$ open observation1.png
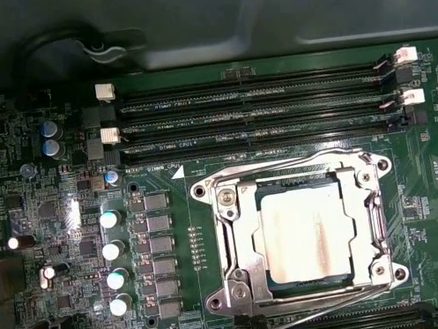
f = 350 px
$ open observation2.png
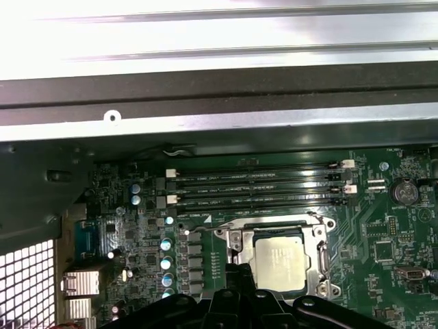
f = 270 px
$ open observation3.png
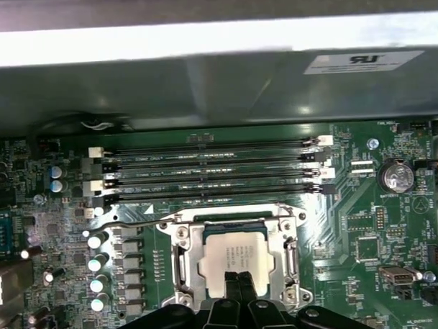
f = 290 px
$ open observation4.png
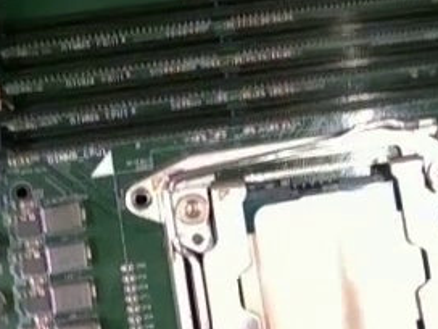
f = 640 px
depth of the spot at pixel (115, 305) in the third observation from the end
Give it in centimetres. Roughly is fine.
21 cm
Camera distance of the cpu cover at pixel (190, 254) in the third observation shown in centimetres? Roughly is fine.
18 cm
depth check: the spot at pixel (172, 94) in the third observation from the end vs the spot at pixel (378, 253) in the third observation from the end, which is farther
The spot at pixel (378, 253) in the third observation from the end
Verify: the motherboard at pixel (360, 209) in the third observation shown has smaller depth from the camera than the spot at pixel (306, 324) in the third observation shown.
No
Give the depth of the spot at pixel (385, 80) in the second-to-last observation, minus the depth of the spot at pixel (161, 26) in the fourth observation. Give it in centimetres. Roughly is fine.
-7 cm
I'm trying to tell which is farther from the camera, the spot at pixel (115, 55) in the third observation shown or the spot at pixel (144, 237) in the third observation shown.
The spot at pixel (144, 237) in the third observation shown
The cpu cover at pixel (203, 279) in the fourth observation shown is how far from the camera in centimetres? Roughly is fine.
17 cm
